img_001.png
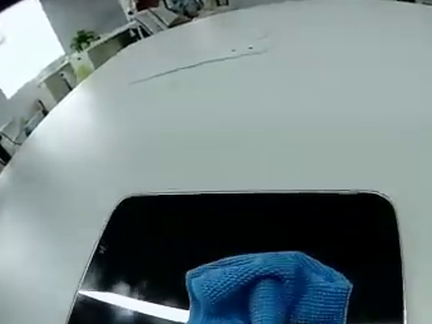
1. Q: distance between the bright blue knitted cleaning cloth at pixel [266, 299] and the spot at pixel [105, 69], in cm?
96.9 cm.
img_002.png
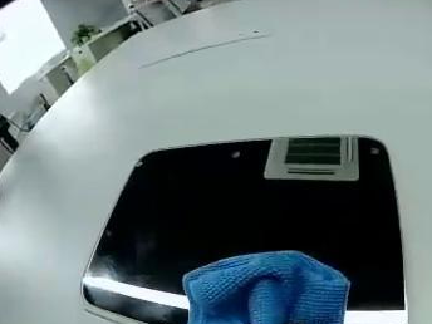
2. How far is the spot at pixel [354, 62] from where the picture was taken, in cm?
29.2 cm.
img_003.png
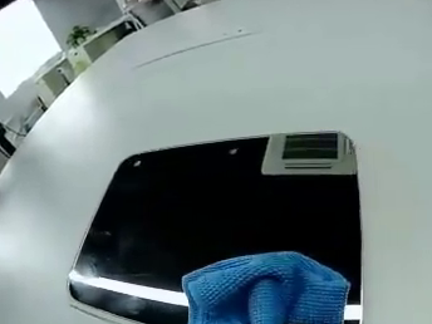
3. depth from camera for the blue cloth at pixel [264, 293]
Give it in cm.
9.7 cm.
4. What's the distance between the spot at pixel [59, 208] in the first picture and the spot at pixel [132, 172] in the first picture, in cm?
11.8 cm.
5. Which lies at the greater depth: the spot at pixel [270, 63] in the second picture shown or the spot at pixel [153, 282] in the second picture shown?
The spot at pixel [270, 63] in the second picture shown.
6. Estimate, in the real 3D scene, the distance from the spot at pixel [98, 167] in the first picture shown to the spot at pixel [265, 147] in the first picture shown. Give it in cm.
21.5 cm.
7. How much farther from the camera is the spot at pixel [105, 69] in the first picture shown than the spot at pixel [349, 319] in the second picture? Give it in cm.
76.4 cm.
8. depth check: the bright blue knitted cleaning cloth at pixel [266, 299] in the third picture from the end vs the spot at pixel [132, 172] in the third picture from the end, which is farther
The spot at pixel [132, 172] in the third picture from the end.
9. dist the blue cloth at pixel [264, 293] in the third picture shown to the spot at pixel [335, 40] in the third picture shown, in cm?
37.2 cm.
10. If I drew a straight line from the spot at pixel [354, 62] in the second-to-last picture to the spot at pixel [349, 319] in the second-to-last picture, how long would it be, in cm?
30.6 cm.
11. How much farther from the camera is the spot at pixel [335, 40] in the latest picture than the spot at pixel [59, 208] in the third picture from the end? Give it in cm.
4.6 cm.
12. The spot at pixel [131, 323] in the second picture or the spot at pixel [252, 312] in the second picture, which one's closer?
The spot at pixel [252, 312] in the second picture.
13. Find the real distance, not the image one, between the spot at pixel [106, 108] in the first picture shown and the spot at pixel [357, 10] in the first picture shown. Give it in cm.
67.4 cm.
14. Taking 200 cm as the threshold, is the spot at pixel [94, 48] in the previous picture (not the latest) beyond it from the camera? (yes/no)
Yes.
